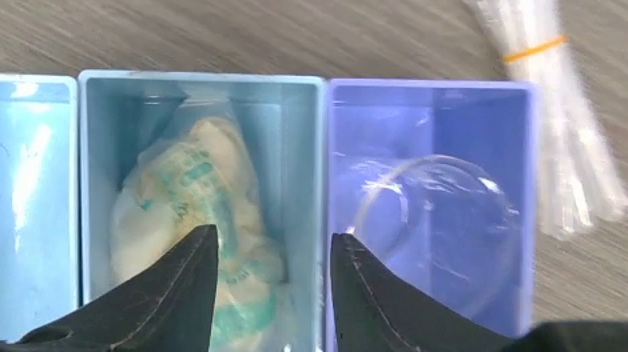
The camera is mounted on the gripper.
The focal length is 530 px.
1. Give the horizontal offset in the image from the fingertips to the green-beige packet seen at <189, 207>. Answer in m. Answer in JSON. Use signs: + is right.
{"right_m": -0.031}
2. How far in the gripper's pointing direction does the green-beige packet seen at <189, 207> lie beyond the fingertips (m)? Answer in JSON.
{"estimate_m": 0.035}
